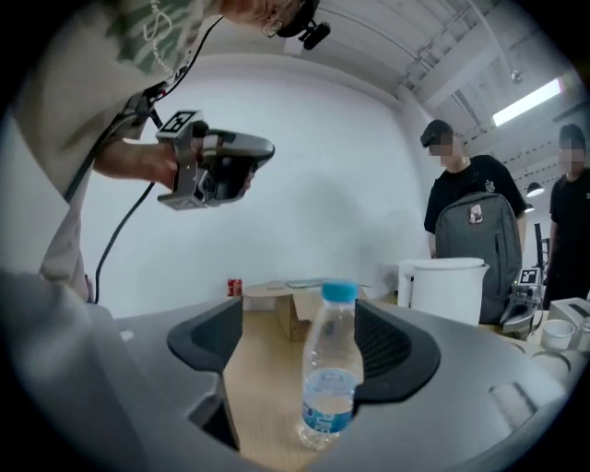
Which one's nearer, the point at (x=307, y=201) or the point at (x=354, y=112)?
The point at (x=307, y=201).

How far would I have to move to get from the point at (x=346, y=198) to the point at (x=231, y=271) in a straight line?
63.9 cm.

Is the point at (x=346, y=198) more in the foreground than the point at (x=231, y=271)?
No.

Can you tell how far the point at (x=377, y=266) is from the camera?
67.5 cm.

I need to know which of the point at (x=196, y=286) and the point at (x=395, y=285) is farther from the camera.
The point at (x=395, y=285).

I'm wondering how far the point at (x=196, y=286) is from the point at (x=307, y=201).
61.2 cm.

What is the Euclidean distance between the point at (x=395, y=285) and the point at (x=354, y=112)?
124.1 cm.

